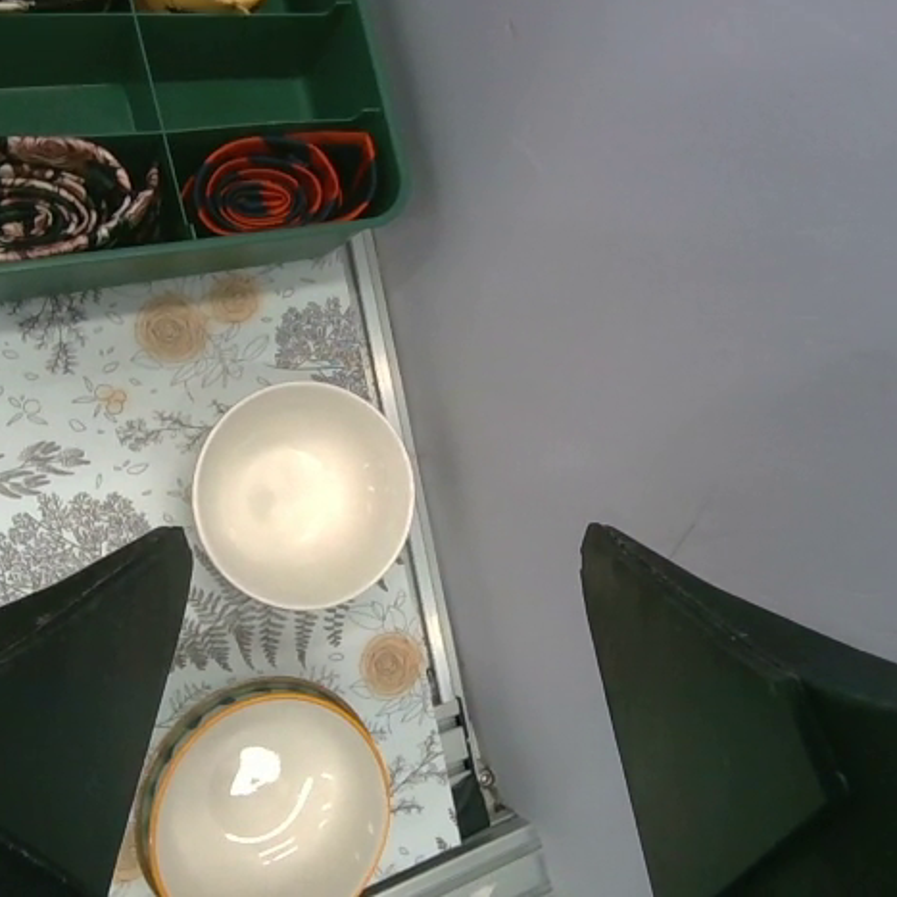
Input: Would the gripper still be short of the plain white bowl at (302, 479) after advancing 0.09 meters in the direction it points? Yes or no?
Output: yes
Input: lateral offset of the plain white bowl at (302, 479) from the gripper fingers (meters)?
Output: 0.051 meters to the left
